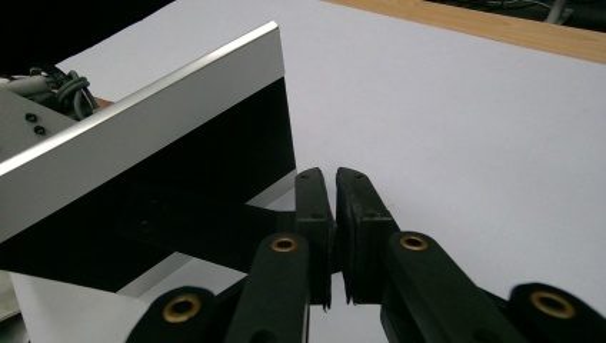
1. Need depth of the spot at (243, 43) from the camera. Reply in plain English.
In camera coordinates, the spot at (243, 43) has a depth of 15.8 cm.
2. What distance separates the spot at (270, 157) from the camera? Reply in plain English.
The spot at (270, 157) has a depth from the camera of 22.4 cm.
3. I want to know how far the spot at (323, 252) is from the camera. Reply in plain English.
The camera sees the spot at (323, 252) at a depth of 7.8 cm.
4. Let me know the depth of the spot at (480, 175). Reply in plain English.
The depth of the spot at (480, 175) is 25.1 cm.
